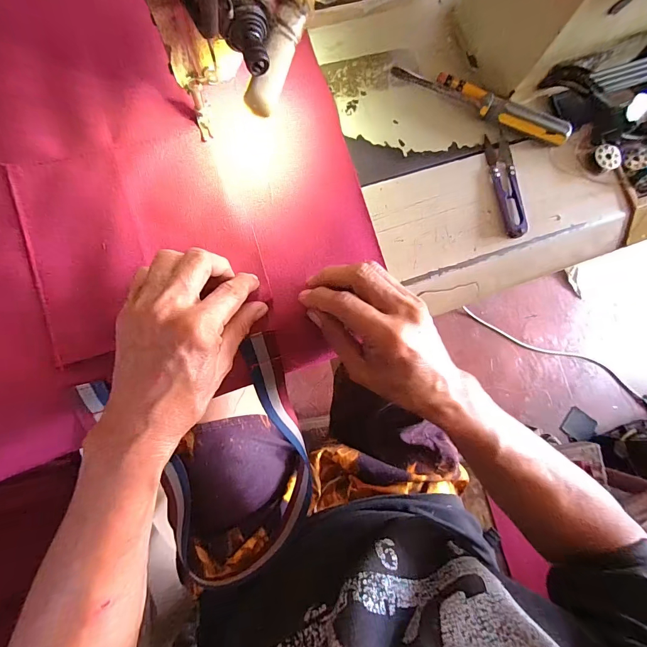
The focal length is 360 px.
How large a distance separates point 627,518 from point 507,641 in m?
0.161

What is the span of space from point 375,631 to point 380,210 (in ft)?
1.034

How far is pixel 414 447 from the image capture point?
0.434m

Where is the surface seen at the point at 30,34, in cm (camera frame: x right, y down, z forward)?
(-24.9, -24.5, 30.5)

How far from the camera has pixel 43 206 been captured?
281 mm

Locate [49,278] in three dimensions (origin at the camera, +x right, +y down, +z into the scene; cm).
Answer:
(-21.0, -3.4, 27.5)

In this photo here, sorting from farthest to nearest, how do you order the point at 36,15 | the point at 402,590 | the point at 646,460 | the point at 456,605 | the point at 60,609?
the point at 646,460
the point at 36,15
the point at 402,590
the point at 456,605
the point at 60,609

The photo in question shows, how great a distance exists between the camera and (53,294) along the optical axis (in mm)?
273

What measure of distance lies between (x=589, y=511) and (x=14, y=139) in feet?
1.793

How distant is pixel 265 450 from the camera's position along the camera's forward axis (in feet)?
1.370

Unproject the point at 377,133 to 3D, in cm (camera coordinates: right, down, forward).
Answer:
(4.9, -17.4, 32.9)

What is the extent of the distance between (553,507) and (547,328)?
1.019m

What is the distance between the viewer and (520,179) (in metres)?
0.336

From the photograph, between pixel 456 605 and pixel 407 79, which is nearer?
pixel 456 605

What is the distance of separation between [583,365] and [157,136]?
4.394 ft

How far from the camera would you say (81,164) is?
0.944ft

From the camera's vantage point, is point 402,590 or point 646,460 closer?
point 402,590

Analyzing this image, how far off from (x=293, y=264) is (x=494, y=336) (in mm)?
1000

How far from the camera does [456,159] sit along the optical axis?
0.334m

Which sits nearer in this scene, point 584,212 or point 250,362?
point 250,362

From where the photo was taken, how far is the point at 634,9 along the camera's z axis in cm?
28.0

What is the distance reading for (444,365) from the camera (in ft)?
0.910

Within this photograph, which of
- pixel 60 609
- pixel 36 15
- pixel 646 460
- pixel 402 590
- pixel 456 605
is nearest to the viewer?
pixel 60 609
